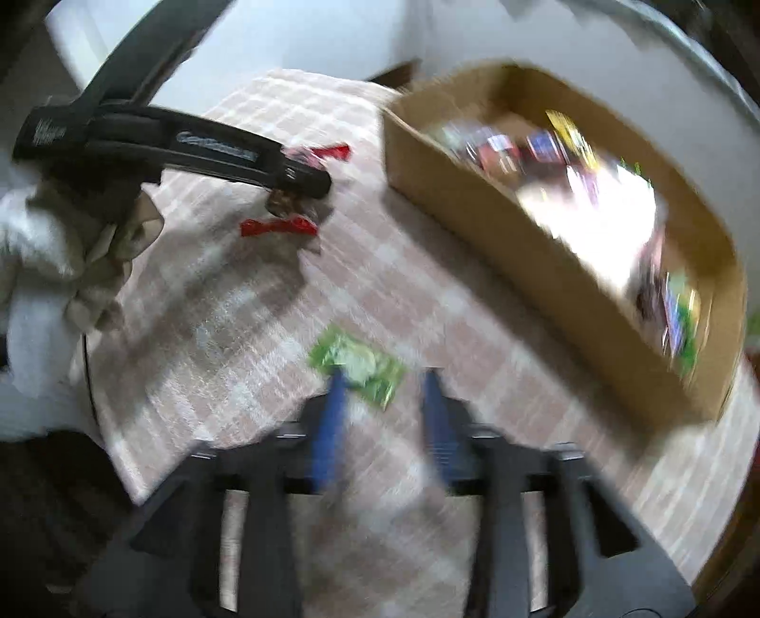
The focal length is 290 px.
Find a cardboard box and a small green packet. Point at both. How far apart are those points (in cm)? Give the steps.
Cardboard box: at (513, 97), depth ≈ 20.1 cm
Small green packet: at (373, 372), depth ≈ 14.8 cm
Offset across the image ≈ 25.6 cm
Depth offset = 20.1 − 14.8 = 5.3 cm
Total distance = √(offset across the image² + depth offset²) = √(25.6² + 5.3²) = 26.1 cm
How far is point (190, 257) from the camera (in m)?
0.186
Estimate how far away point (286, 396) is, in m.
0.144
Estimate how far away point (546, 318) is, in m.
0.147
